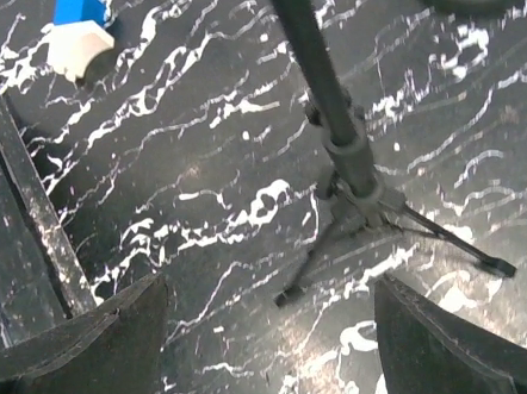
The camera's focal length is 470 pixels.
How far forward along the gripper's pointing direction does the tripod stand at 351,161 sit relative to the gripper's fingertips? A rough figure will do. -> About 9 centimeters
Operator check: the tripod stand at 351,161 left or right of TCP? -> Right
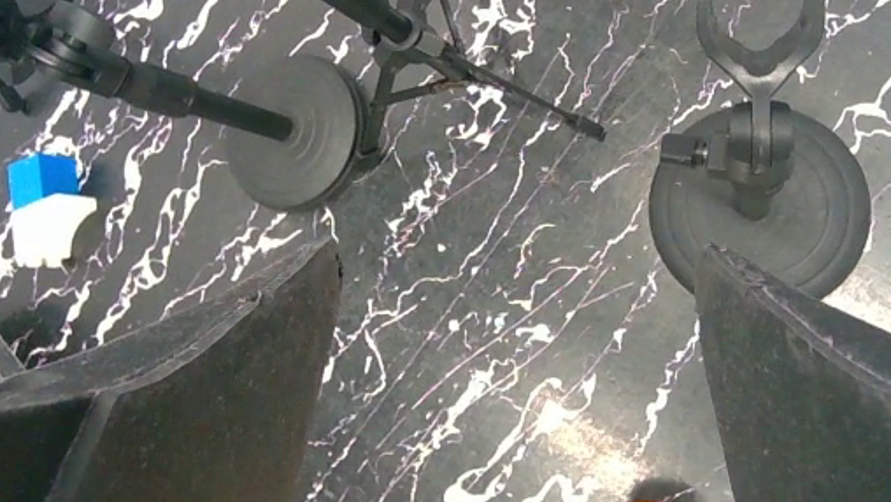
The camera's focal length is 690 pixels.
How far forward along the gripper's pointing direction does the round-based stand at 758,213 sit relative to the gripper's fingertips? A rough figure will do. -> About 13 centimeters
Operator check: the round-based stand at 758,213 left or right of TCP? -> Right
